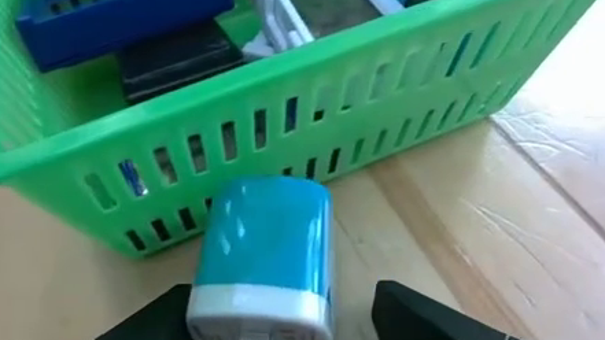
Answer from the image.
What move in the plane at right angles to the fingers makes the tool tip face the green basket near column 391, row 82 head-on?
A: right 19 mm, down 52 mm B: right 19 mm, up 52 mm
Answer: B
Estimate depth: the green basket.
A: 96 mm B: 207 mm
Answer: A
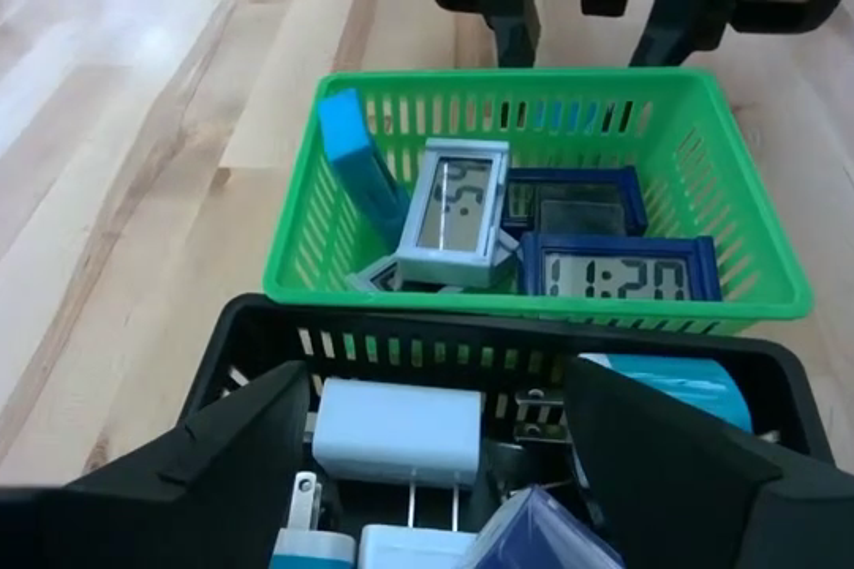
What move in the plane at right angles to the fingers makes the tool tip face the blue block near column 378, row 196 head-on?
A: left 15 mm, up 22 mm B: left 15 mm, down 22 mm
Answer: A
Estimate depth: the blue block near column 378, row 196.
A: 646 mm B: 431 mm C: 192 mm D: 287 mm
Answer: C
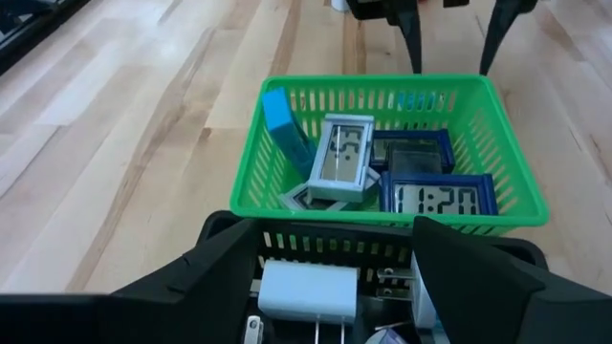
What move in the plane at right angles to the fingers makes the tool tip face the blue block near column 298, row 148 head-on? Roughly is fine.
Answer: Left 17 mm, up 3 mm
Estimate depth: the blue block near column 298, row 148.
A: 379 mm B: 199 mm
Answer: B
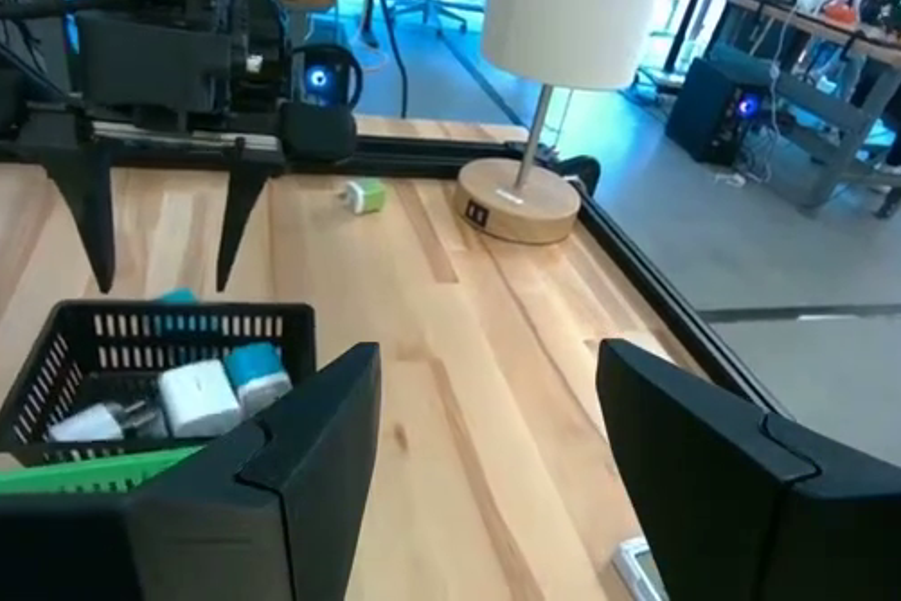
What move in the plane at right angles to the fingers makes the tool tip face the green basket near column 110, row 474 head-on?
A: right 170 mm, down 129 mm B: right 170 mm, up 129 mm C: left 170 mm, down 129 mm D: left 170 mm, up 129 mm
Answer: C
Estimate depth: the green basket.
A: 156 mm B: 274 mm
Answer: B
